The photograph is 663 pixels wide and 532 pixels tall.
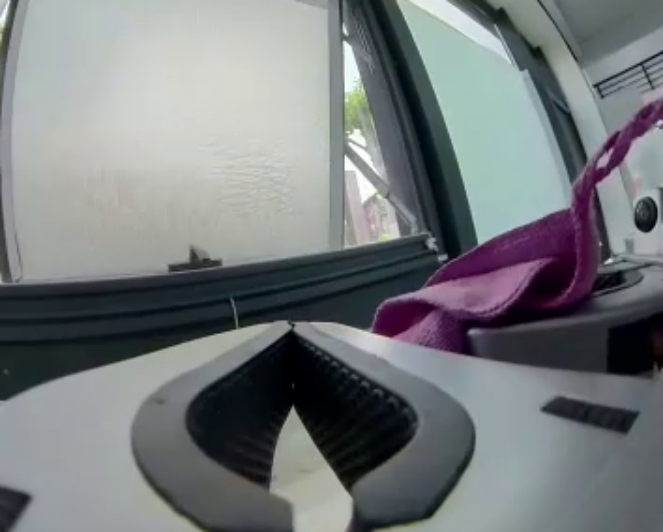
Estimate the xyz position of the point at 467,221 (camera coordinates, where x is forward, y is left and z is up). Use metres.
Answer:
(0.555, -0.275, 0.078)

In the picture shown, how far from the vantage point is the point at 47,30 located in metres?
0.25

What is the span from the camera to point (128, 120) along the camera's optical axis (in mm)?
406

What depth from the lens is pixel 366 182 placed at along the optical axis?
0.68 meters

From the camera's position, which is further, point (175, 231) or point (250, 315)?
point (175, 231)

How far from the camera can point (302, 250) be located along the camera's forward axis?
701 millimetres

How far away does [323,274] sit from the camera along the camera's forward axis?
38.9cm

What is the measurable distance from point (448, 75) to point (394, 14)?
453mm

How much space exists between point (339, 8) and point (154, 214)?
0.72 metres

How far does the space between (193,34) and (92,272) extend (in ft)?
1.79

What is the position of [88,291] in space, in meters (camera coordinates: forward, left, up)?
(0.232, 0.241, -0.040)

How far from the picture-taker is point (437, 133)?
1.743 feet

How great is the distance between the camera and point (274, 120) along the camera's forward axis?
58.3 cm

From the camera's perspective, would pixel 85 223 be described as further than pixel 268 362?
Yes

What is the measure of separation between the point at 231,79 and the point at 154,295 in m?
0.50

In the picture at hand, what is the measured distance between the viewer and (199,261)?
562 mm

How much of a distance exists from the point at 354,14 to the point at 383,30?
0.351 ft

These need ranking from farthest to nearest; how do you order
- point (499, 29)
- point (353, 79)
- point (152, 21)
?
point (499, 29) → point (353, 79) → point (152, 21)

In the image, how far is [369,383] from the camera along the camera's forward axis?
7.9cm

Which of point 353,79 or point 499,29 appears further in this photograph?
point 499,29

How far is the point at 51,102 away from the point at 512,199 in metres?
1.49

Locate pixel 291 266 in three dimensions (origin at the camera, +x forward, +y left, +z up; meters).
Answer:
(0.365, 0.051, -0.002)

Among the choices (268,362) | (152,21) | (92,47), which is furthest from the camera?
(152,21)
